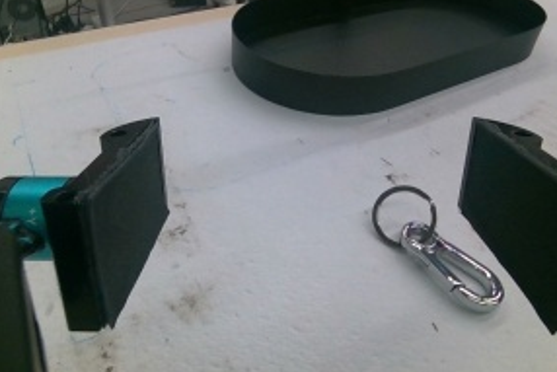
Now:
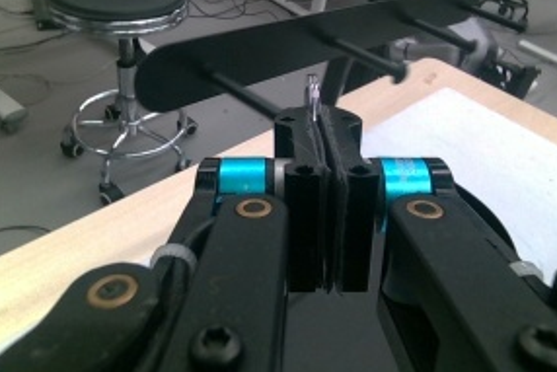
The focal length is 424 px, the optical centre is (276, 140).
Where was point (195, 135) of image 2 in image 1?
hidden
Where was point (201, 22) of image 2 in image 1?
hidden
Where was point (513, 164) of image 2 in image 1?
out of view
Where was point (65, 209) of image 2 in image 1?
hidden
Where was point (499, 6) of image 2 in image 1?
out of view
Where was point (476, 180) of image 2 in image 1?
hidden
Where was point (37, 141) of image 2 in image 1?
hidden
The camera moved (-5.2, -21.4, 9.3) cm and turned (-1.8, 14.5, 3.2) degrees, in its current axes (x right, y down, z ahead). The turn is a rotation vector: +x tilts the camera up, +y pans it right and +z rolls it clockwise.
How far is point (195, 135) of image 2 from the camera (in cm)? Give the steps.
In image 1: hidden, so can't triangulate
Depth ≈ 138.6 cm
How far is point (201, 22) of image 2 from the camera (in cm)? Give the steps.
In image 1: hidden, so can't triangulate
Depth ≈ 207.4 cm
